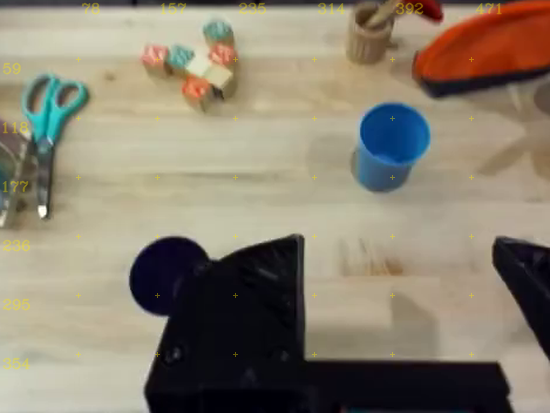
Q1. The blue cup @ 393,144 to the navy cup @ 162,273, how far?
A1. 12.1 in

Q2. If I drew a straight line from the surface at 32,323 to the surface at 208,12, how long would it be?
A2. 19.0 in

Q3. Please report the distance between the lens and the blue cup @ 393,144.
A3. 20.4 in

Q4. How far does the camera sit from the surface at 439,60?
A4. 20.7 in

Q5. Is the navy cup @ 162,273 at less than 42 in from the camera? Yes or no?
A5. yes

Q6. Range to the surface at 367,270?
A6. 19.5 in

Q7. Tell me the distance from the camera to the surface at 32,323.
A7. 19.6 in

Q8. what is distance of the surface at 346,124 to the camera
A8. 22.2 in

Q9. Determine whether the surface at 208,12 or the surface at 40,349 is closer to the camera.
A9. the surface at 40,349

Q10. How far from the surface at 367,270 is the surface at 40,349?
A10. 14.8 in

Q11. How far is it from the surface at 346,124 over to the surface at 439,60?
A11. 5.5 in

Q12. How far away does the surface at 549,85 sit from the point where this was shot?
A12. 22.4 in

